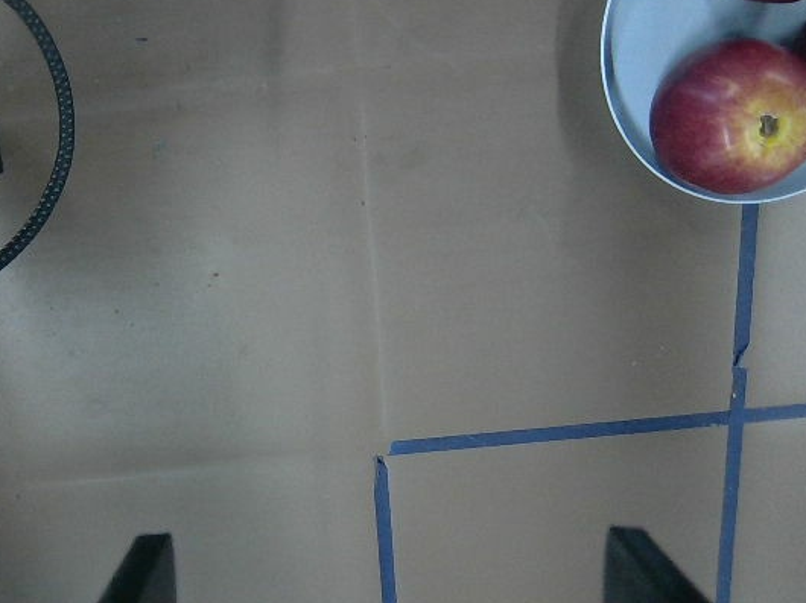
1. Where does the plate located at (666,11) sit laterally compared with the fingertips, in meters? Tell me briefly.
0.174 m to the right or so.
2. Determine the vertical component, in the gripper camera image, of the plate located at (666,11)'s offset from the gripper's pointing line. (Unit: meters) Tell me briefly.
0.194 m up.
3. How far must the jaws travel forward to reach the level of the plate located at (666,11), in meters? Tell me briefly.
The plate located at (666,11) is 0.250 m ahead.
